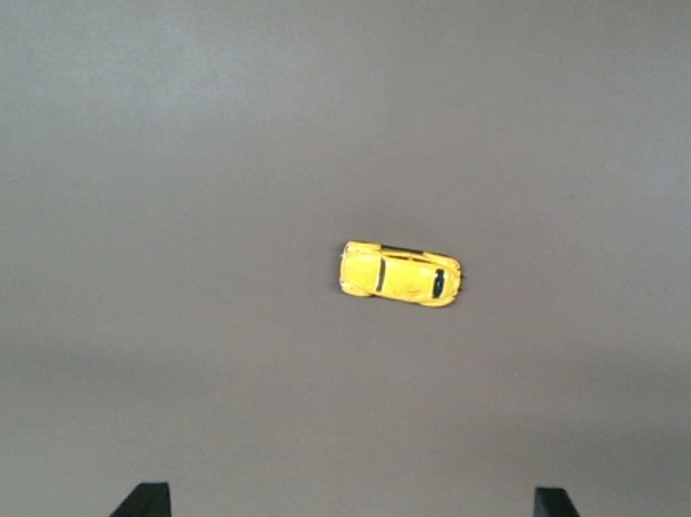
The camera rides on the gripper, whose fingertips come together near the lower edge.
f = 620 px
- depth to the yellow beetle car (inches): 20.6
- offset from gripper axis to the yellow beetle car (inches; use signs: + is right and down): (1.2, -0.7)
